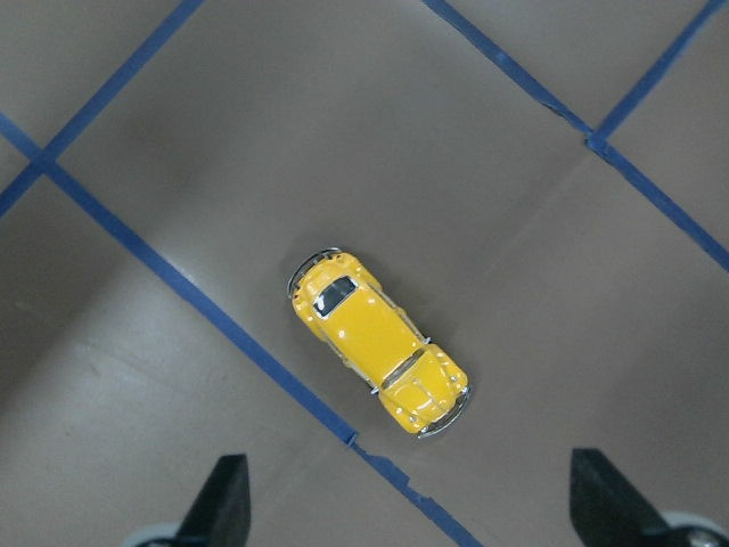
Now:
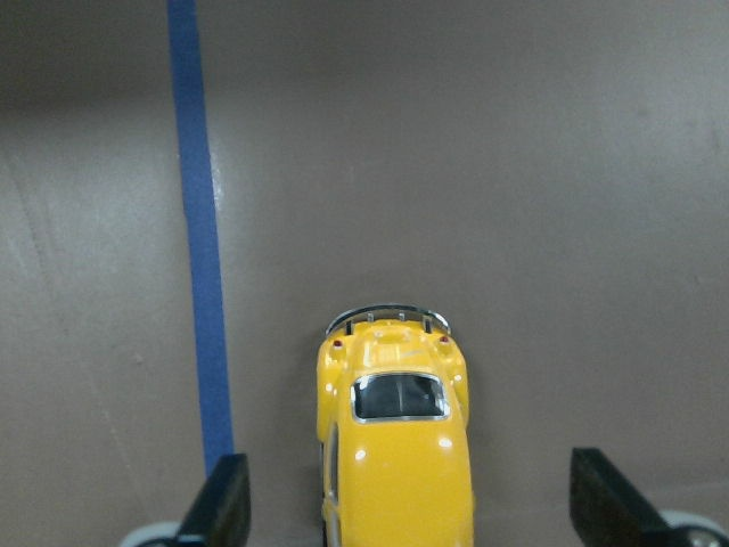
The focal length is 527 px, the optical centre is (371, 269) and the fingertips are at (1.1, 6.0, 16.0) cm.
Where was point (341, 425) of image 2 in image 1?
[324, 328]
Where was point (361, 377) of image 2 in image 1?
[315, 299]
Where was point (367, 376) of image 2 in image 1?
[318, 297]
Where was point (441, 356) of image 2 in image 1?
[342, 264]
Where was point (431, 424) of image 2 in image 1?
[357, 294]
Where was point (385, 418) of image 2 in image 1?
[336, 306]
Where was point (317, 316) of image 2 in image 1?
[280, 293]
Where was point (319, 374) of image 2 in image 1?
[301, 316]
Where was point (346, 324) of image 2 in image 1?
[294, 285]
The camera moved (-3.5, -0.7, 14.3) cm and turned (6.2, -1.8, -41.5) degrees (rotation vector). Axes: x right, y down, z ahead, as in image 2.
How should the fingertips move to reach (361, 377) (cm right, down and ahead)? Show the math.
Same point in image 1: (315, 299)
Lens distortion: small
Corrected for the turn = (315, 299) rotated by (-6.2, 1.8, 41.5) degrees = (304, 312)
Shift in y = 312 - 377 = -65 px
Pixels from centre = 312 - 269 = 43 px
Depth = (focal length * move down - pixels from centre * move ahead) / shift = (527 * (-0.7) - 43 * 14.3) / (-65) = (-368.9 - 614.9) / (-65) = -983.8 / (-65) = 15.1 cm
Right of the camera = (x - centre x) * depth / focal length = (361 - 371) * 15.1 / 527 = -0.3 cm
Down from the camera = (y - centre y) * depth / focal length = (377 - 269) * 15.1 / 527 = 3.1 cm
From the fingertips = (right, down, depth) - fingertips = (-0.3, 3.1, 15.1) - (1.1, 6.0, 16.0) = (-1.4, -2.9, -0.9) cm
Would closing now pinch that exact spot? no
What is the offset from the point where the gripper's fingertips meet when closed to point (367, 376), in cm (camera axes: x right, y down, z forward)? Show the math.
Same point in image 1: (318, 297)
Lens distortion: small
Corrected for the turn = (318, 297) rotated by (-6.2, 1.8, 41.5) degrees = (308, 313)
Shift in y = 313 - 376 = -63 px
Pixels from centre = 313 - 269 = 44 px
Depth = (focal length * move down - pixels from centre * move ahead) / shift = (527 * (-0.7) - 44 * 14.3) / (-63) = (-368.9 - 629.2) / (-63) = -998.1 / (-63) = 15.8 cm
Right of the camera = (x - centre x) * depth / focal length = (367 - 371) * 15.8 / 527 = -0.1 cm
Down from the camera = (y - centre y) * depth / focal length = (376 - 269) * 15.8 / 527 = 3.2 cm
From the fingertips = (right, down, depth) - fingertips = (-0.1, 3.2, 15.8) - (1.1, 6.0, 16.0) = (-1.2, -2.8, -0.2) cm
Would closing now pinch that exact spot? no
